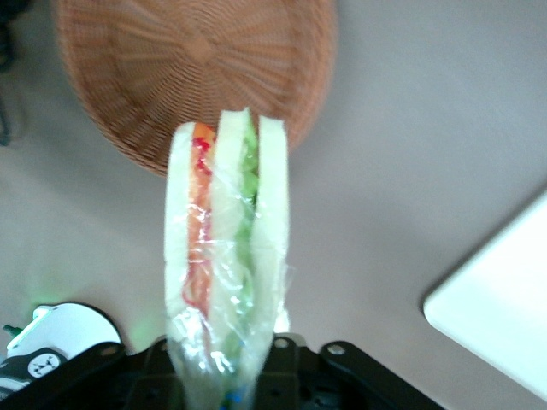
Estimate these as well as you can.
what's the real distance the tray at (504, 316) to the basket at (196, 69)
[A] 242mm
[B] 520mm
B
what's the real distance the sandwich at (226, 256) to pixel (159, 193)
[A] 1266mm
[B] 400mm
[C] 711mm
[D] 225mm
B
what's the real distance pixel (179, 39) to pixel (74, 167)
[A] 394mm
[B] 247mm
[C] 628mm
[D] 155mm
B
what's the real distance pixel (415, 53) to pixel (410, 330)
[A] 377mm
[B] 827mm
A
